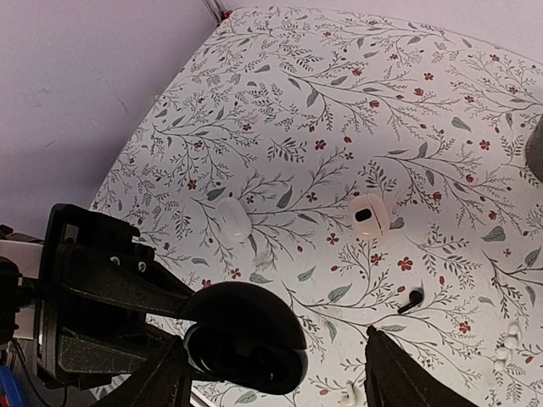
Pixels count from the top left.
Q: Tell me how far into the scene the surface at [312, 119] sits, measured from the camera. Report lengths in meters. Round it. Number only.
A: 0.42
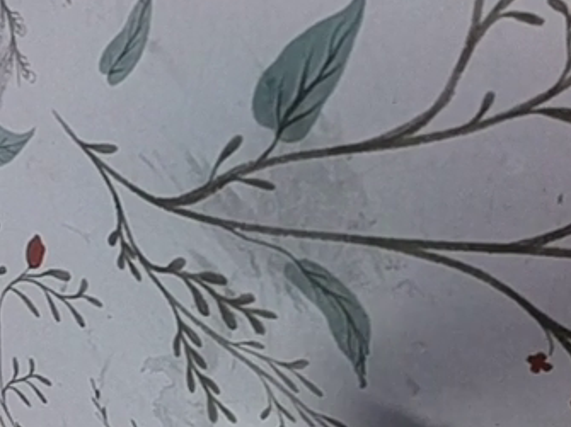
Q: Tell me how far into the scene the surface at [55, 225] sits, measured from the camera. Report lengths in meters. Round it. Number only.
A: 0.15
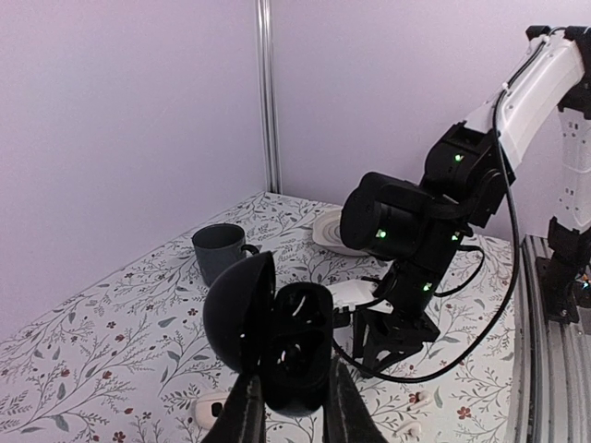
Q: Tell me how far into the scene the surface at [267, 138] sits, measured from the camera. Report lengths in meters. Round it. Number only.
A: 0.91
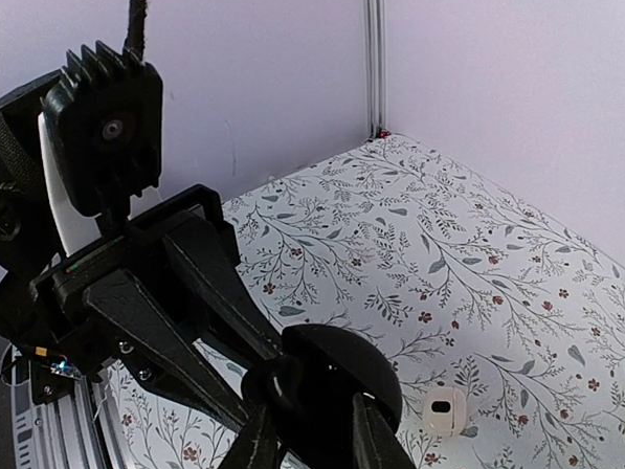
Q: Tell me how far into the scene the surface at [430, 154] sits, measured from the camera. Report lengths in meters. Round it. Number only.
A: 0.71
